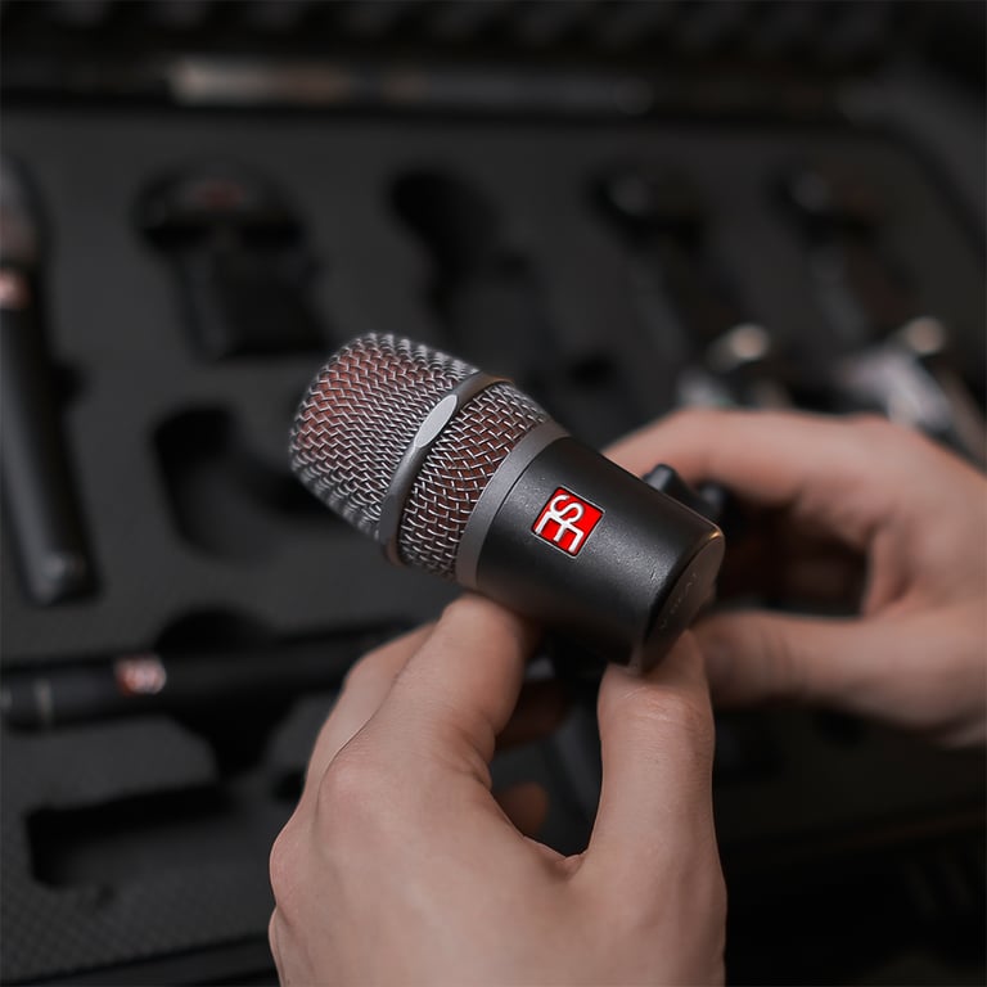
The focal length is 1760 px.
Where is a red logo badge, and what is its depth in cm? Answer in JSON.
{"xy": [567, 521], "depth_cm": 41.3}
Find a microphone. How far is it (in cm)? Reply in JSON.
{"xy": [503, 500], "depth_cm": 41.5}
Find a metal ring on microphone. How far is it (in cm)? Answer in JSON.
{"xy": [419, 455], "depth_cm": 41.5}
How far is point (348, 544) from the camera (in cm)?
60.3
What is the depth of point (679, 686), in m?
0.43
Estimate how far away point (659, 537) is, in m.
0.41
